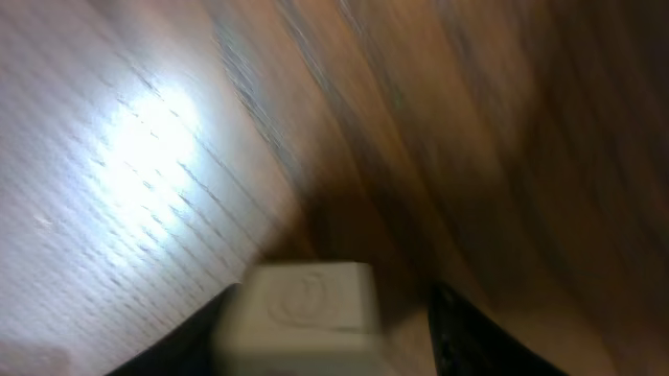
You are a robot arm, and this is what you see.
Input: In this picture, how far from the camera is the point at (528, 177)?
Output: 8.5 centimeters.
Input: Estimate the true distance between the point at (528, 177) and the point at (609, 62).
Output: 3.0 centimeters.
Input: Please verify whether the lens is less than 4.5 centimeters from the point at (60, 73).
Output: No.
